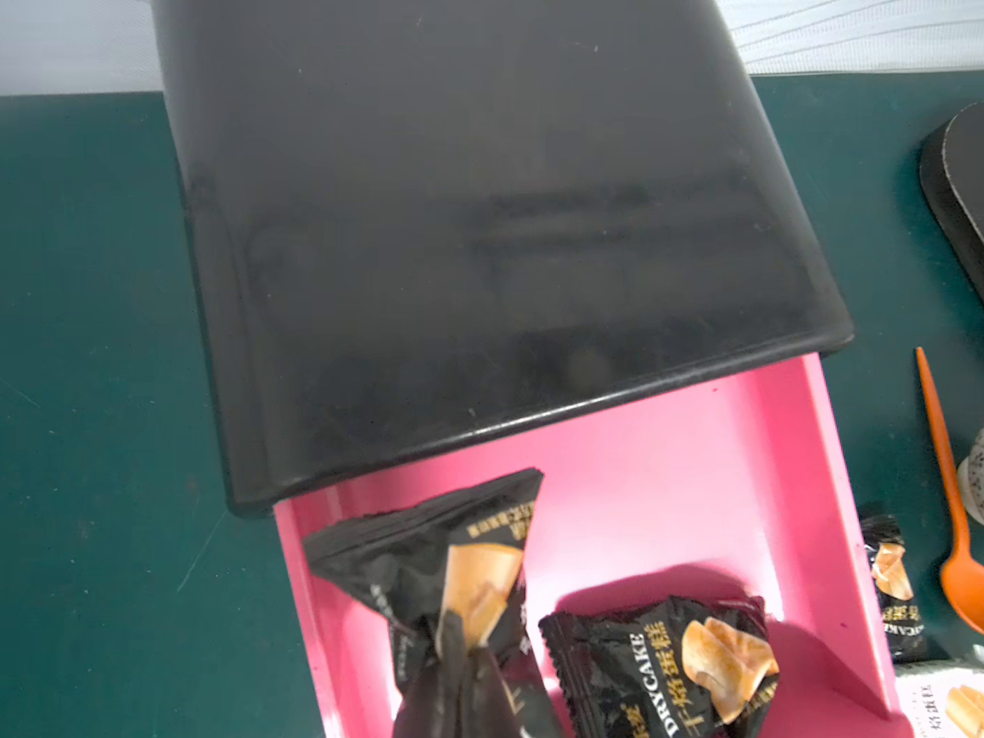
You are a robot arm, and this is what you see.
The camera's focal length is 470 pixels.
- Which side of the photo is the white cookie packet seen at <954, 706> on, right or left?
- right
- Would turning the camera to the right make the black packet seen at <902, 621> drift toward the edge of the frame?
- no
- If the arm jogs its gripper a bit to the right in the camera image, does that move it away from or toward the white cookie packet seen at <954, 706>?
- toward
